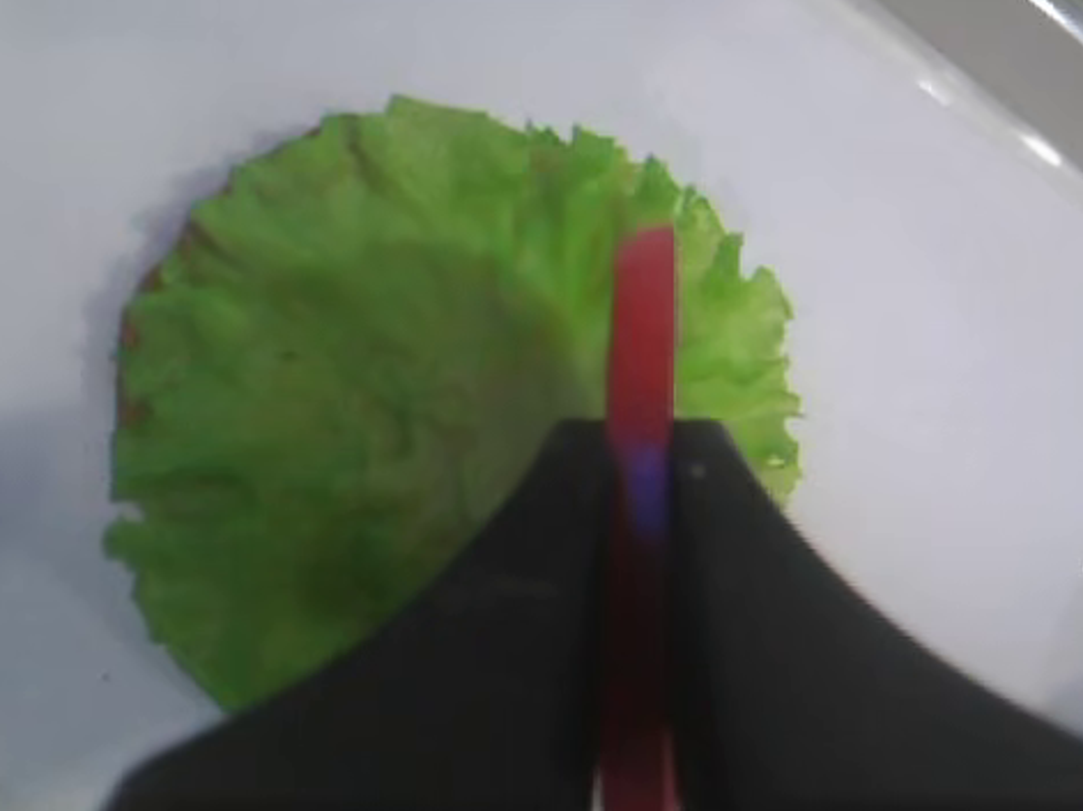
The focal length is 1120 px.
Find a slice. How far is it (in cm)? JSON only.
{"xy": [642, 354], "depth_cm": 12.0}
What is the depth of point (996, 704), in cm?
6.7
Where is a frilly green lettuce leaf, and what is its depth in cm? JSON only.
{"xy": [408, 403], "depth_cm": 19.2}
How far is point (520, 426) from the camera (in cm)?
19.7
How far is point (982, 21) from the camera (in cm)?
23.3
